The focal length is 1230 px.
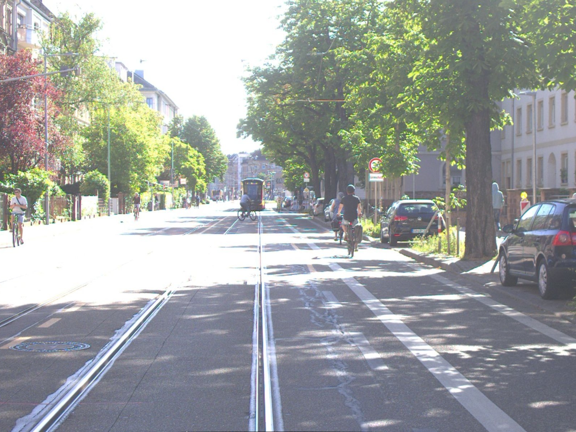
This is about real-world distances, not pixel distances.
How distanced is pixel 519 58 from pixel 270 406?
17.3 metres

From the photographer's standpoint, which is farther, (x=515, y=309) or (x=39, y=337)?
(x=515, y=309)

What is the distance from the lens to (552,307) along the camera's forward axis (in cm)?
1714

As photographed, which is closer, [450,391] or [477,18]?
[450,391]

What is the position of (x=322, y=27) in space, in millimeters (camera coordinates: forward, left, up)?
(70006, -1956, 10627)

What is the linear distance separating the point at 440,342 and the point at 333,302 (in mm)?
4825

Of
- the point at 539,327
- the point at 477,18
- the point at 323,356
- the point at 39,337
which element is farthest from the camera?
the point at 477,18

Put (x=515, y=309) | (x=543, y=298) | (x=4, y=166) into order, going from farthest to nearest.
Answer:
1. (x=4, y=166)
2. (x=543, y=298)
3. (x=515, y=309)

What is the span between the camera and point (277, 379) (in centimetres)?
995

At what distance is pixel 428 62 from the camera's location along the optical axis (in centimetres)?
3242

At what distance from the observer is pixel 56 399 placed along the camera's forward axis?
9.22m

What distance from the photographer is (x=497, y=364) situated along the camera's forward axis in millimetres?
11400

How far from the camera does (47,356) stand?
36.9ft

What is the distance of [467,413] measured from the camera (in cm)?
878

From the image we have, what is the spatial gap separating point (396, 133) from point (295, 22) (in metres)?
21.6

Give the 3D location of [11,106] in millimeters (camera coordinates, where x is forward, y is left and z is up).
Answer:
(62025, 13965, 5492)

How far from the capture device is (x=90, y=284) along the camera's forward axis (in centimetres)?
2021

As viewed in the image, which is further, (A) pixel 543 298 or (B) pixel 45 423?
(A) pixel 543 298

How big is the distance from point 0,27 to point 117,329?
217 ft

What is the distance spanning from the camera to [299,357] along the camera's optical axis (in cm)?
1140

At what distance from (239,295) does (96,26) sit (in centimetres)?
6392

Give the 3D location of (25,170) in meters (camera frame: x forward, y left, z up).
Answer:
(63.02, 13.44, 2.34)

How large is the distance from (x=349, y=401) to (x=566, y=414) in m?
1.55
